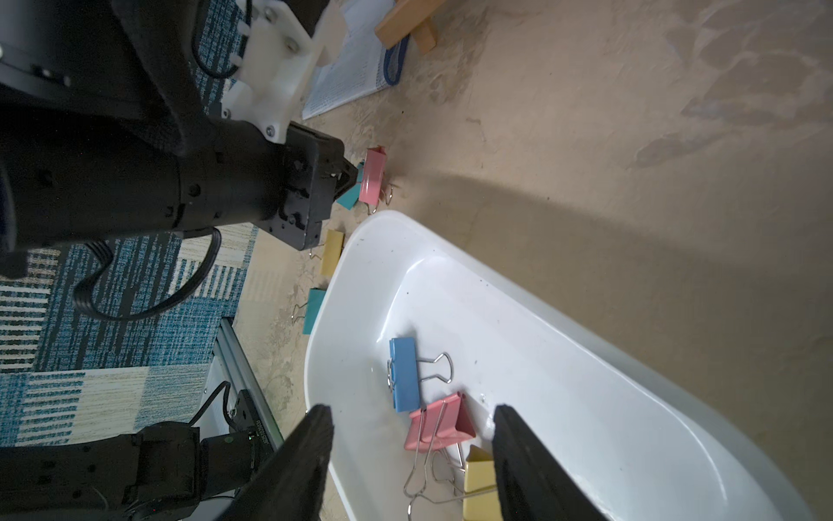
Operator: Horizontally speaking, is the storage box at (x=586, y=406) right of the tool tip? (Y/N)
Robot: Y.
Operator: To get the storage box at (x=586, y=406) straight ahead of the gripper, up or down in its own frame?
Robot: Down.
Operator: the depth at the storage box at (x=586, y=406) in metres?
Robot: 0.158 meters.
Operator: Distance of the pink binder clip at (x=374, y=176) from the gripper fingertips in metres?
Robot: 0.240 meters.
